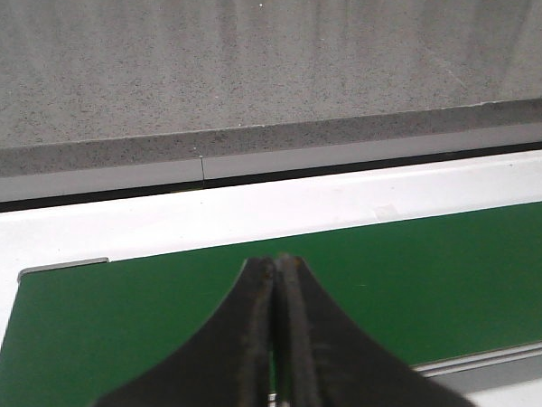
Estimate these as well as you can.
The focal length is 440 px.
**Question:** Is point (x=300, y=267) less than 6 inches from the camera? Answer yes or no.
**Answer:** Yes.

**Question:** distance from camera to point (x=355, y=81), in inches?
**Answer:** Looks like 25 inches.

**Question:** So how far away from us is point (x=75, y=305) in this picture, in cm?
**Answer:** It's about 38 centimeters away.

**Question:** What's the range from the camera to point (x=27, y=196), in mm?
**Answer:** Close to 565 millimeters.

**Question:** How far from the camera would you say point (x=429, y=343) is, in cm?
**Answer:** 36 centimeters, roughly.

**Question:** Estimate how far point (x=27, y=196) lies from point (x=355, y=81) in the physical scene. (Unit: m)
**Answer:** Somewhere around 0.46 meters.

